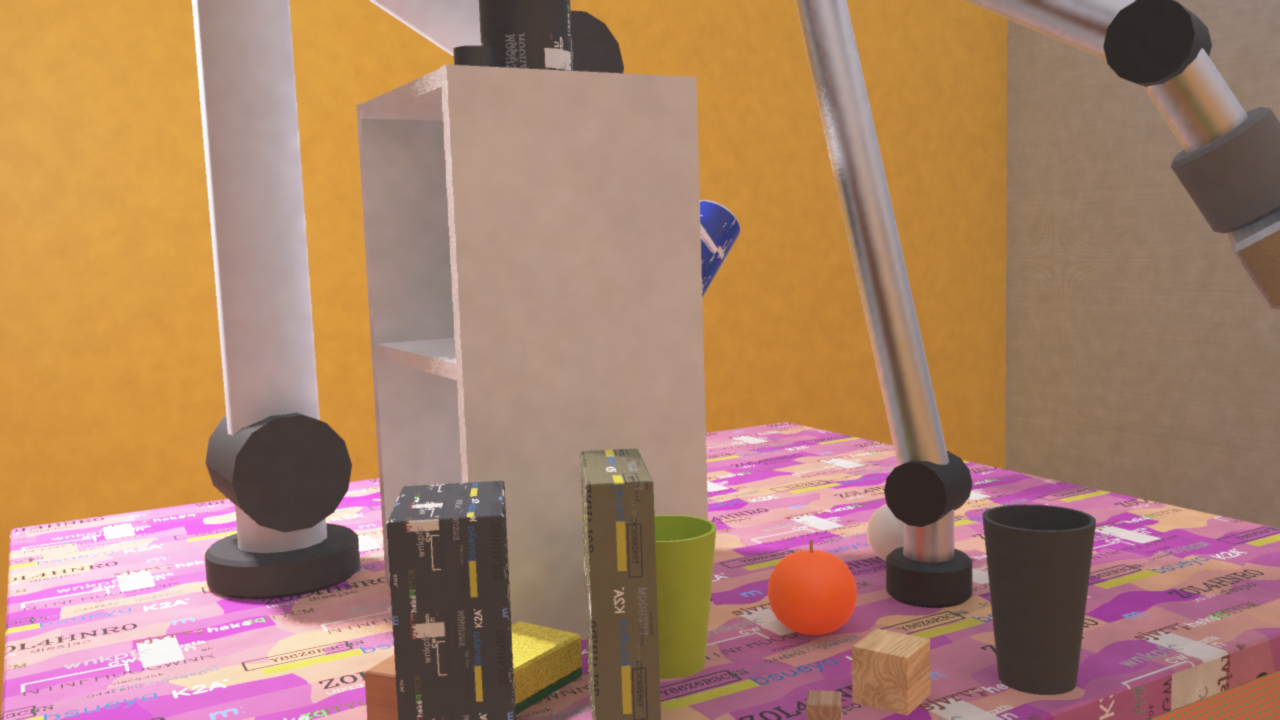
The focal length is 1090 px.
Query: closer one? the point at [355, 551] / the cup at [1038, 593]
1) the cup at [1038, 593]
2) the point at [355, 551]
Result: 1
Query: what depth is the box at [620, 585] at
1) 21.1 cm
2) 63.2 cm
3) 109.4 cm
4) 36.5 cm
Result: 2
Query: How much more remote from the camera is the point at [351, 129] than the cube at [891, 671]?
1) 402.9 cm
2) 262.5 cm
Result: 2
Query: In the actual world, the cup at [1038, 593] is how far from the point at [712, 127]?
1) 347.9 cm
2) 136.8 cm
3) 218.1 cm
Result: 1
Query: Would you say the point at [1078, 553] or the point at [598, 428] is farther from the camera?
1) the point at [598, 428]
2) the point at [1078, 553]
Result: 1
Query: How far does the point at [712, 127] lie from the point of view of this shot?
1) 694.4 cm
2) 403.4 cm
Result: 2
